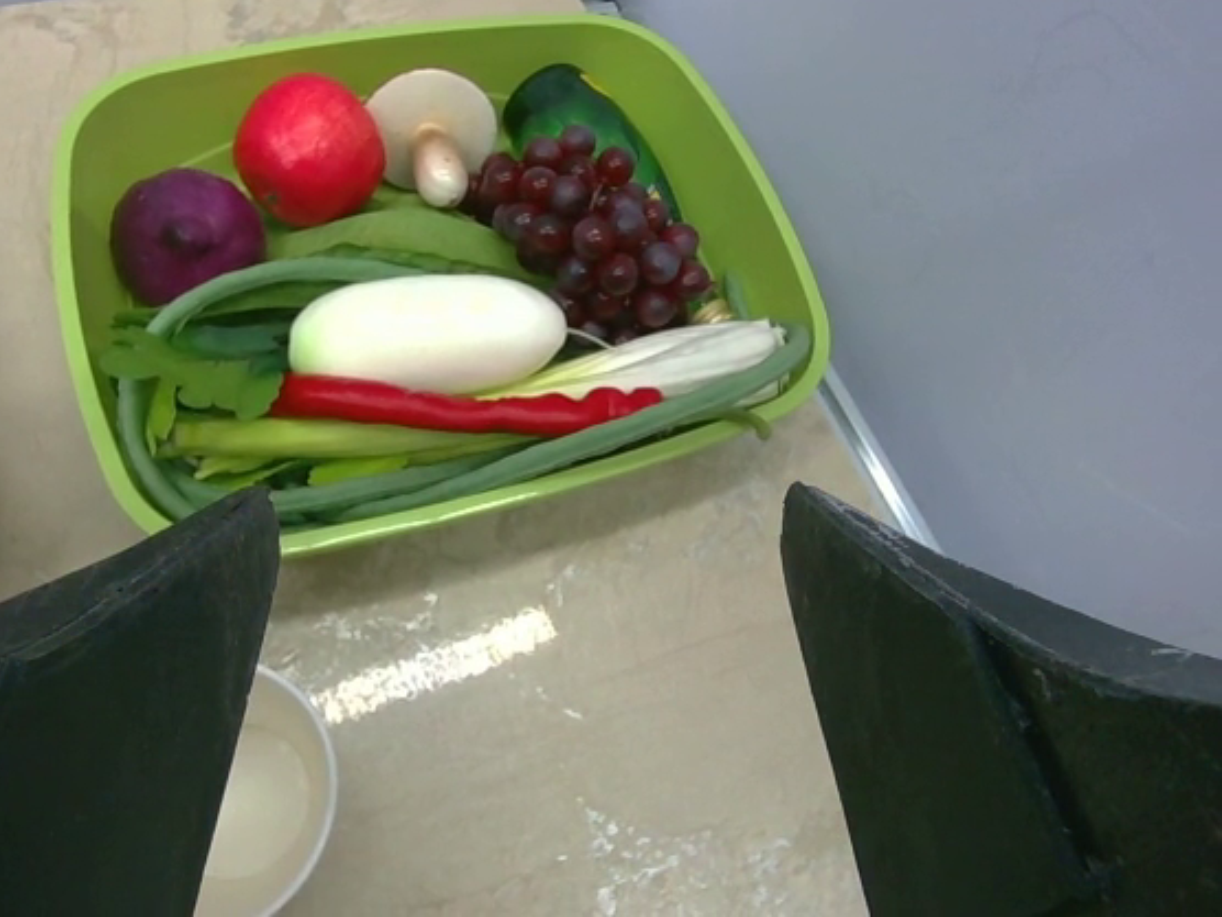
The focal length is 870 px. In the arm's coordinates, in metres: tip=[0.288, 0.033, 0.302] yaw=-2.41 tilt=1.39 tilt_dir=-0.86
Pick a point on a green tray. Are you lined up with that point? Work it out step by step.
Green tray: pixel (163, 115)
Spot straight below the gripper: (452, 745)
Error right in the image ≈ -0.173 m
Error up in the image ≈ 0.299 m
Image right, in the arm's axes = (cos(yaw), sin(yaw)) = (cos(-2.41), sin(-2.41)) = (-0.744, -0.668)
Image up, in the arm's axes = (-sin(yaw), cos(yaw)) = (0.668, -0.744)
Move = error right * image right + error up * image up = -0.173 * (-0.744, -0.668) + 0.299 * (0.668, -0.744) = (0.328, -0.107) m
New position = tip + move = (0.288, 0.033) + (0.328, -0.107) = (0.616, -0.074) m
Distance to move = sqrt(0.328^2 + (-0.107)^2) = 0.345 m
Lined up (within 0.02 m)? 0.345 >= 0.02, so no
